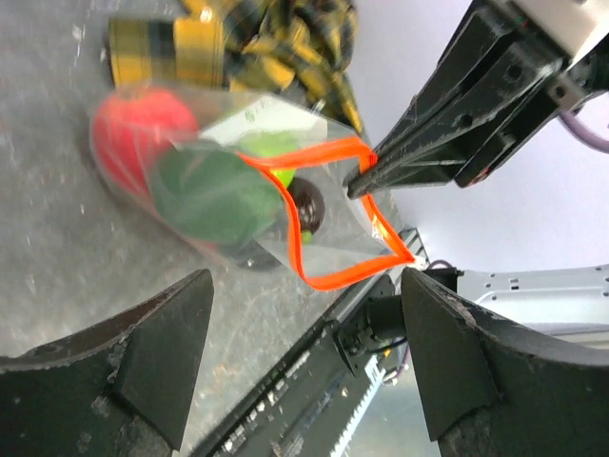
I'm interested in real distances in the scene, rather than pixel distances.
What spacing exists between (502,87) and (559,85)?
0.028m

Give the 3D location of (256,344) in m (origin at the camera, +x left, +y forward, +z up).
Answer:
(0.057, 0.393, -0.123)

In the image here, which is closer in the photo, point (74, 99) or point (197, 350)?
point (197, 350)

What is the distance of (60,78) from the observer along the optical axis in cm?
30.5

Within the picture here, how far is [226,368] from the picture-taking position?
0.358 meters

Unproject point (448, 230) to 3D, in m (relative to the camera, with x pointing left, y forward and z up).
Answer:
(-0.294, 0.787, -0.006)

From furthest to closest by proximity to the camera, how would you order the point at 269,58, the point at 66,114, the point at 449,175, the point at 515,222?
1. the point at 515,222
2. the point at 269,58
3. the point at 66,114
4. the point at 449,175

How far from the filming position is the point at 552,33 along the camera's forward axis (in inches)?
7.05

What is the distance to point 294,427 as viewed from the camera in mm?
402

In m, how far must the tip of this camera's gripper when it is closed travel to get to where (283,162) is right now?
0.059

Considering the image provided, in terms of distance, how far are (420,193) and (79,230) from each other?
25.65 inches

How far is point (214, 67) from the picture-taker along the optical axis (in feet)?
1.186

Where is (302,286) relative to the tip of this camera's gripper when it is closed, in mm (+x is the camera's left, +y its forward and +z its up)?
(8, 328, -55)

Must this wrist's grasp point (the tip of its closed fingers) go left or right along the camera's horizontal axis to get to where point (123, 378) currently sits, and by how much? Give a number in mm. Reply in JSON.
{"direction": "left", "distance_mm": 38}

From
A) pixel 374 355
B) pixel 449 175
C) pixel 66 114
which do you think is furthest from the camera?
pixel 374 355

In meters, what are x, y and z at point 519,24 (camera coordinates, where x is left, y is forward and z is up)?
(-0.105, 0.186, 0.103)

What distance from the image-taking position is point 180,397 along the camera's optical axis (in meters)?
0.115

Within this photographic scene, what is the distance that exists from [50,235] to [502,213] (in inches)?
28.45

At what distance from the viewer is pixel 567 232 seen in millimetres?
674

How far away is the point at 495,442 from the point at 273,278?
0.373m

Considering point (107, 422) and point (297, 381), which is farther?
point (297, 381)

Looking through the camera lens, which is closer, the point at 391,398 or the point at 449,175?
the point at 449,175

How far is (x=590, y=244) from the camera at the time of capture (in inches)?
26.12

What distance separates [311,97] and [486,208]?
407mm

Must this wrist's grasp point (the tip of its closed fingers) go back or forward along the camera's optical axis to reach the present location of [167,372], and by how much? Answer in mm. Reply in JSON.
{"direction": "back", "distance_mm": 44}

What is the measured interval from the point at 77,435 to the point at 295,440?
1.260 feet

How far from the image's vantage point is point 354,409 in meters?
0.488
